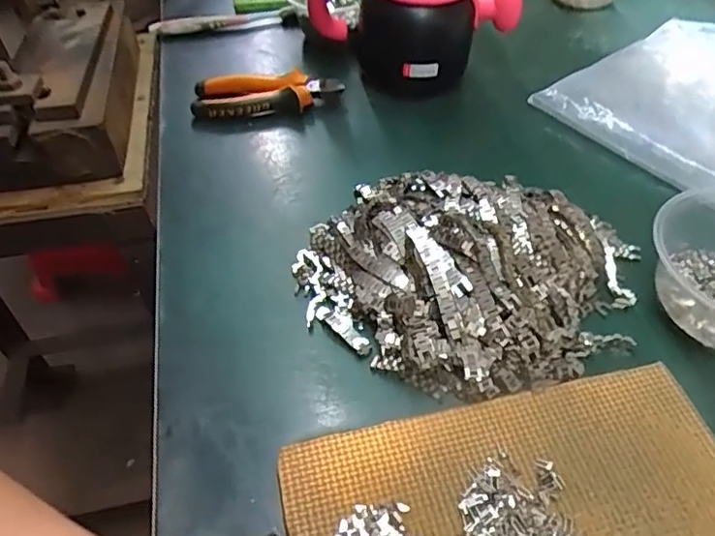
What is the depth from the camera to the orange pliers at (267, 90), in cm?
59.7
